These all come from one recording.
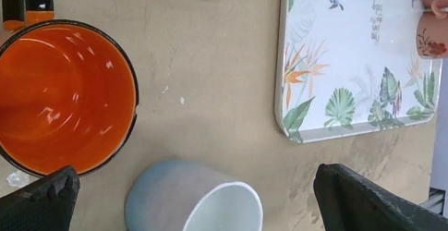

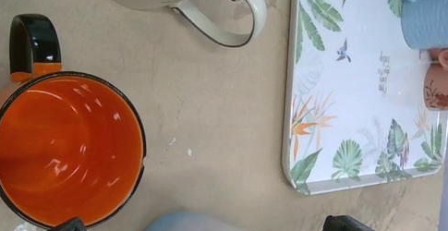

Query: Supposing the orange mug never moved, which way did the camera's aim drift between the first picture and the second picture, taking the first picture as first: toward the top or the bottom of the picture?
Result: the top
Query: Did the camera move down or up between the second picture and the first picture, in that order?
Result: down
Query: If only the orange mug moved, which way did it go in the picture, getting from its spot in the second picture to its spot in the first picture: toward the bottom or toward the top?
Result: toward the top
